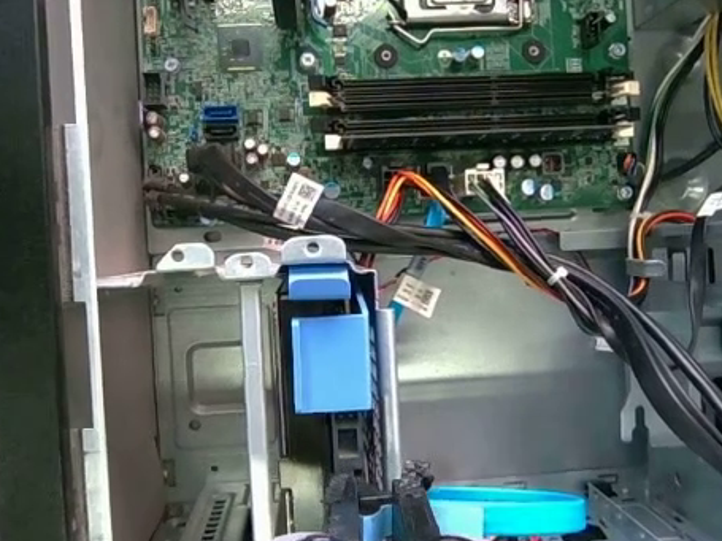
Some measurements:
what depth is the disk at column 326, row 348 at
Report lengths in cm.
Around 17.1 centimetres.

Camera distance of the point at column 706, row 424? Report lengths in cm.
Around 21.9 centimetres.

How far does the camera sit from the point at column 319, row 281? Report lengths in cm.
Around 16.7 centimetres.

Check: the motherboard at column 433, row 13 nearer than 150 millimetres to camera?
No.

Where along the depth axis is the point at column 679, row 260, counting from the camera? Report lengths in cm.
Around 28.5 centimetres.

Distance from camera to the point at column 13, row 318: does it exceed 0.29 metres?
No.

